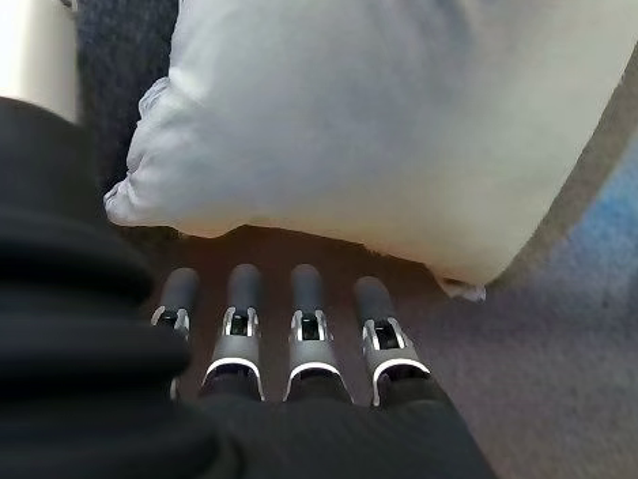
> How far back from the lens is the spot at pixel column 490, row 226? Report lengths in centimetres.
Depth: 35.2 centimetres.
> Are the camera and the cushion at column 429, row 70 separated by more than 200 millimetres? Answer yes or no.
Yes.
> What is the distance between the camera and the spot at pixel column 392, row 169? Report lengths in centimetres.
About 30.2 centimetres.
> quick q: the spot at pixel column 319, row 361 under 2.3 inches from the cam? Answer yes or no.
No.
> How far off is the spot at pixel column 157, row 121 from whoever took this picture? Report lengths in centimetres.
25.8 centimetres or so.
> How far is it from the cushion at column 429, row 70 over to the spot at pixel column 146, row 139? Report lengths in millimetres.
It's about 191 millimetres.
